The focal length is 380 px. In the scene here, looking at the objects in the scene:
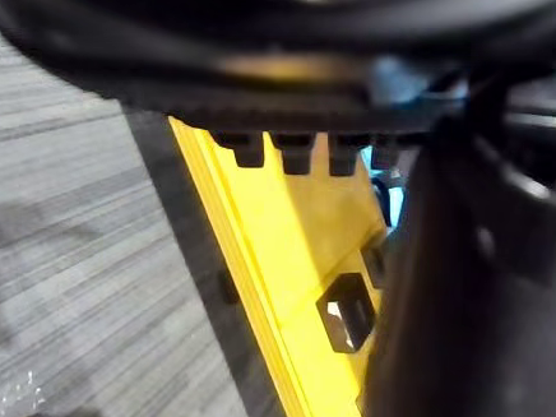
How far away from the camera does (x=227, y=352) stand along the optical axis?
0.875 metres

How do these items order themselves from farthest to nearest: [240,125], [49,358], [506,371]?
[49,358]
[240,125]
[506,371]

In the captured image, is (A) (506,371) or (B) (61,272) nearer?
(A) (506,371)

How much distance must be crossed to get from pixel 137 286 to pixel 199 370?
0.741 ft

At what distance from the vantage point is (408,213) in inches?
2.45

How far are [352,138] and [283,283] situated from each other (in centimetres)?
62.7

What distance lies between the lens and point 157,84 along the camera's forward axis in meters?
0.056

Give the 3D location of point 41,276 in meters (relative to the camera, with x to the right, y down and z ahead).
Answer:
(-0.356, 0.101, 0.636)

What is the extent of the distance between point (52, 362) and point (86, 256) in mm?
162

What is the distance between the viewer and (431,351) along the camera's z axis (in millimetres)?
54

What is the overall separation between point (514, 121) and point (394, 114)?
19mm

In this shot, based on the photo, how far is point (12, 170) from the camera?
623 mm

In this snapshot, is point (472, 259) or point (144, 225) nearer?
point (472, 259)

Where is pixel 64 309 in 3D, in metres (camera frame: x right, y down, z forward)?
(-0.331, 0.157, 0.654)

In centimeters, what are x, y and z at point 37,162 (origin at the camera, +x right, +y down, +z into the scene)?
(-37.4, -7.4, 64.9)

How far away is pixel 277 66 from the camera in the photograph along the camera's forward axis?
0.051m

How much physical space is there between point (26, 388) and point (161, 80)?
0.704 metres

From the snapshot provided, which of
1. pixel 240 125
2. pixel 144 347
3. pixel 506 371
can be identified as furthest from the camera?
pixel 144 347

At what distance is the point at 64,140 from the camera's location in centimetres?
67.9

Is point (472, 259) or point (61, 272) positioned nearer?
point (472, 259)

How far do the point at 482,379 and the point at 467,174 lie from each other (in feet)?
0.089

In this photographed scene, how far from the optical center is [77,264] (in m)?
0.675

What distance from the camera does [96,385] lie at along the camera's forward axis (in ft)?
2.217
